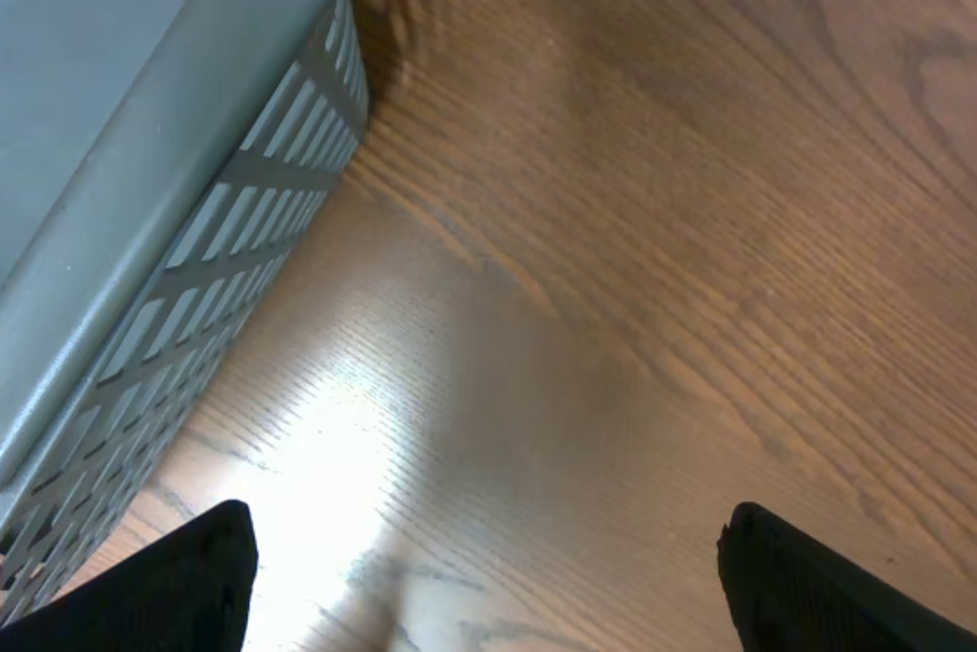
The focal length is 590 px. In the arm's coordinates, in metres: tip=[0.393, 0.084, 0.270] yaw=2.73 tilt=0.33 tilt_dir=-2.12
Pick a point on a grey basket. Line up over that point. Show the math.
Grey basket: pixel (187, 205)
Spot straight below the gripper: (460, 320)
Offset right in the picture: about -0.056 m
Offset up in the picture: about 0.054 m
Picture right, in the arm's axes = (cos(yaw), sin(yaw)) = (cos(2.73), sin(2.73)) = (-0.916, 0.400)
Picture up, in the arm's axes = (-sin(yaw), cos(yaw)) = (-0.400, -0.916)
Move = offset right * picture right + offset up * picture up = -0.056 * (-0.916, 0.400) + 0.054 * (-0.400, -0.916) = (0.030, -0.072) m
Target = tip + move = (0.393, 0.084) + (0.030, -0.072) = (0.423, 0.012) m
Length of the move = sqrt(0.030^2 + (-0.072)^2) = 0.078 m
Lined up already (within 0.02 m)? 0.078 >= 0.02, so no
